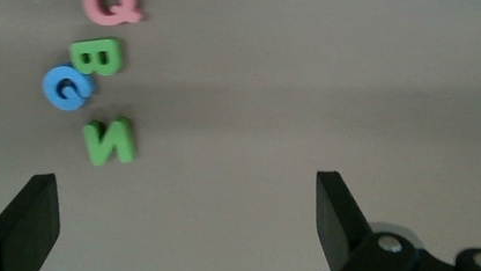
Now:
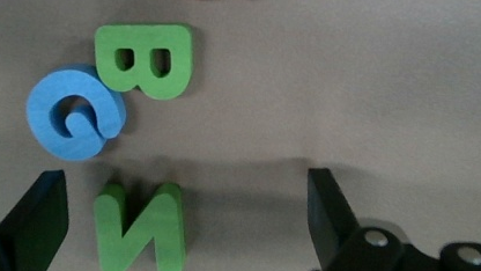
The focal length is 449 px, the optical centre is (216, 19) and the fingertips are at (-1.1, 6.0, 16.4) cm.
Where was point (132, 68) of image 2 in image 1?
[90, 62]
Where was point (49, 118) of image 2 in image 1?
[54, 91]
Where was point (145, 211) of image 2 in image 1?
[109, 131]
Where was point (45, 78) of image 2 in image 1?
[49, 72]
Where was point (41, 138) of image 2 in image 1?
[52, 101]
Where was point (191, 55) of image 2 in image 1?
[118, 52]
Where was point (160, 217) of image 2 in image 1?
[116, 133]
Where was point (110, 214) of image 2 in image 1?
[92, 134]
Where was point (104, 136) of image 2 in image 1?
[83, 96]
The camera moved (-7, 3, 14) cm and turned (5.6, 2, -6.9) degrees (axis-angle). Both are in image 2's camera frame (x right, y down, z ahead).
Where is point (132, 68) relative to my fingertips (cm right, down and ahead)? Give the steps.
Same point in image 1: (90, 62)
Lens distortion: small
Corrected for the turn = (90, 62) rotated by (-5.6, -2, 6.9) degrees = (64, 91)
Disparity in x = 64 - 132 = -68 px
Pixels from centre = 64 - 216 = -152 px
Depth = (focal length * move right - pixels from centre * move ahead) / disparity = (449 * (-7) - (-152) * 14) / (-68) = (-3143 - (-2128)) / (-68) = -1015 / (-68) = 14.9 cm
Right of the camera = (x - centre x) * depth / focal length = (132 - 216) * 14.9 / 449 = -2.8 cm
Down from the camera = (y - centre y) * depth / focal length = (68 - 19) * 14.9 / 449 = 1.6 cm
From the fingertips = (right, down, depth) - fingertips = (-2.8, 1.6, 14.9) - (-1.1, 6.0, 16.4) = (-1.7, -4.4, -1.5) cm
Would closing now pinch that exact spot? no
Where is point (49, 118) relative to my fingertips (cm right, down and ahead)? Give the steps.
Same point in image 1: (54, 91)
Lens distortion: small
Corrected for the turn = (54, 91) rotated by (-5.6, -2, 6.9) degrees = (22, 116)
Disparity in x = 22 - 49 = -27 px
Pixels from centre = 22 - 216 = -194 px
Depth = (focal length * move right - pixels from centre * move ahead) / disparity = (449 * (-7) - (-194) * 14) / (-27) = (-3143 - (-2716)) / (-27) = -427 / (-27) = 15.8 cm
Right of the camera = (x - centre x) * depth / focal length = (49 - 216) * 15.8 / 449 = -5.9 cm
Down from the camera = (y - centre y) * depth / focal length = (118 - 19) * 15.8 / 449 = 3.5 cm
From the fingertips = (right, down, depth) - fingertips = (-5.9, 3.5, 15.8) - (-1.1, 6.0, 16.4) = (-4.8, -2.5, -0.6) cm
Would closing now pinch that exact spot? no
